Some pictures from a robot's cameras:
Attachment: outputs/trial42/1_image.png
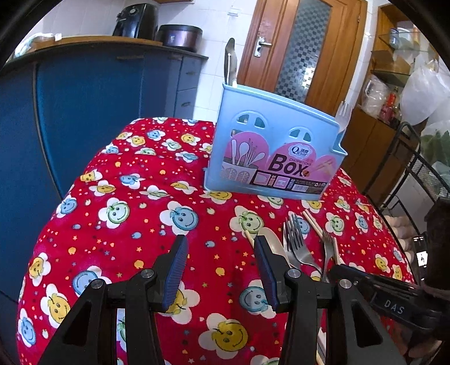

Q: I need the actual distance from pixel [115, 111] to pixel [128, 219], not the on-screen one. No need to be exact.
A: 55 centimetres.
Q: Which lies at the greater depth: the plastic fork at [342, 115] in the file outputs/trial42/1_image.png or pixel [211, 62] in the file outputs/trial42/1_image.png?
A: Pixel [211, 62] in the file outputs/trial42/1_image.png.
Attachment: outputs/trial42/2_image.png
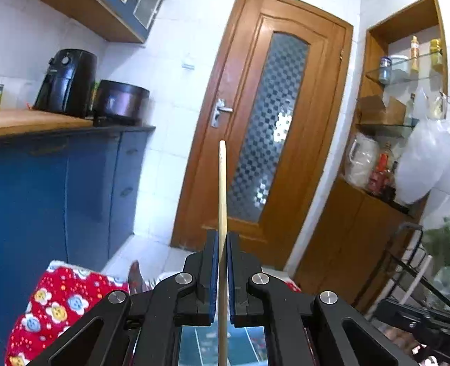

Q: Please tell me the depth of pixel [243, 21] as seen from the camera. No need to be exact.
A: 112 centimetres.
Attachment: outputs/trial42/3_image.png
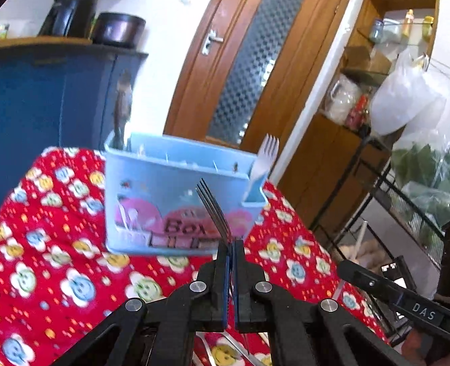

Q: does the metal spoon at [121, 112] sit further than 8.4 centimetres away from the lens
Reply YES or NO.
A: YES.
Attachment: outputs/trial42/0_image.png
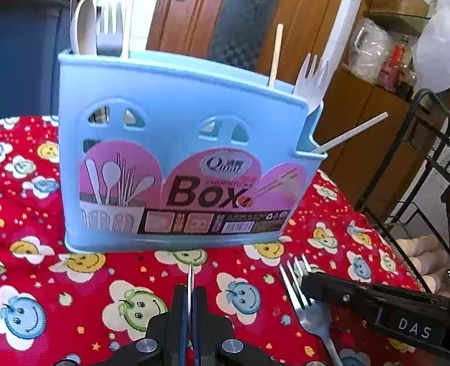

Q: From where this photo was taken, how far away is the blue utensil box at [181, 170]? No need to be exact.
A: 15 centimetres.
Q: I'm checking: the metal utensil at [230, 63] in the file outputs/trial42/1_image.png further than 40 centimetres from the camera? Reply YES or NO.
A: NO.
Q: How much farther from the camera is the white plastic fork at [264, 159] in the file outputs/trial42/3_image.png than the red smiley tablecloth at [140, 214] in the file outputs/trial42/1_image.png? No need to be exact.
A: 10 centimetres.
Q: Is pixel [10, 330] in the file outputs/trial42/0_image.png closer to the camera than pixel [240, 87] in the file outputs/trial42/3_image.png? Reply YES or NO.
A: YES.
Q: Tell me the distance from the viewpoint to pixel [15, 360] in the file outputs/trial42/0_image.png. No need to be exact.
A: 8 centimetres.
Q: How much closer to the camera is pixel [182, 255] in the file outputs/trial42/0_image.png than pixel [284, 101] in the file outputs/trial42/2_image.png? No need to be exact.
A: 109 centimetres.
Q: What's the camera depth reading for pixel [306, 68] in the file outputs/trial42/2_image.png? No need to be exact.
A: 120 centimetres.
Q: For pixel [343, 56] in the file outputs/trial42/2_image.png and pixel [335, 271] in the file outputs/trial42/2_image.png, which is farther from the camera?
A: Pixel [343, 56] in the file outputs/trial42/2_image.png.
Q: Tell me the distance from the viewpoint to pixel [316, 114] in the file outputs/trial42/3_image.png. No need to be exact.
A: 123 centimetres.
